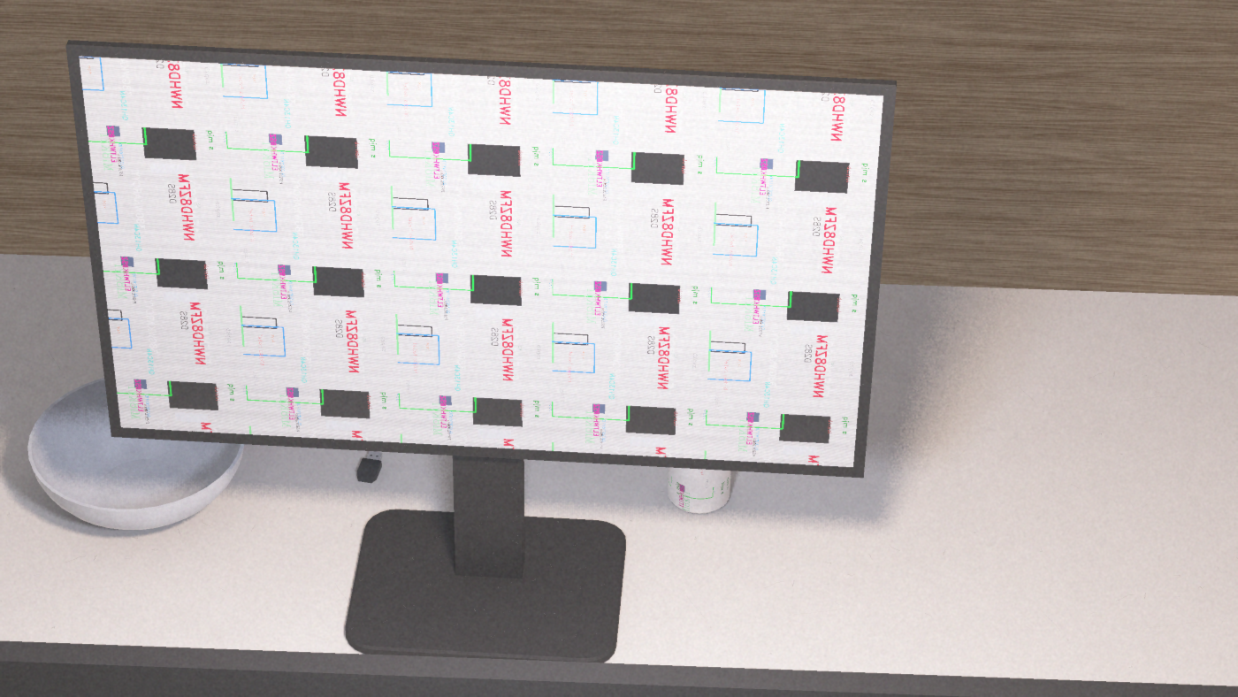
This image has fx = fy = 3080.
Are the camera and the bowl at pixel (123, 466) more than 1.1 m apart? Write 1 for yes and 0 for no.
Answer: 1
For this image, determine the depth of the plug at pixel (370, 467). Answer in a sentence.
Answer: I'd say 2.6 m.
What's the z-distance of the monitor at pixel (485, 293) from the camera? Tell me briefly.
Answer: Close to 2.3 m.
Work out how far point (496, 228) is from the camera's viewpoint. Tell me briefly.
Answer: Close to 2.3 m.
